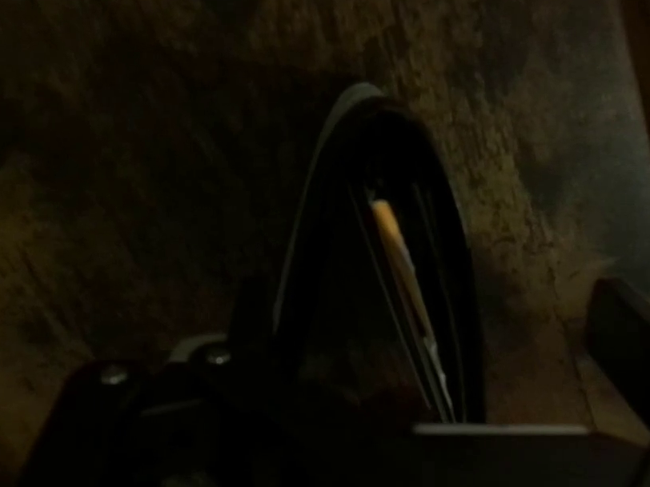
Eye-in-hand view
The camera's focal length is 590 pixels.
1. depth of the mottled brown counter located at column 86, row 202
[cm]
23.6 cm, roughly.
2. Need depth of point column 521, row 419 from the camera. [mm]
It's roughly 287 mm from the lens.
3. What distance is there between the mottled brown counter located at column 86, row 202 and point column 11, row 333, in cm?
roughly 6.9 cm
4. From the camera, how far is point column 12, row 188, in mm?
It's 234 mm away.
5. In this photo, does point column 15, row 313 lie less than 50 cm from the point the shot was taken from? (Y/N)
Y
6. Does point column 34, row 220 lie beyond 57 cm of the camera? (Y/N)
N
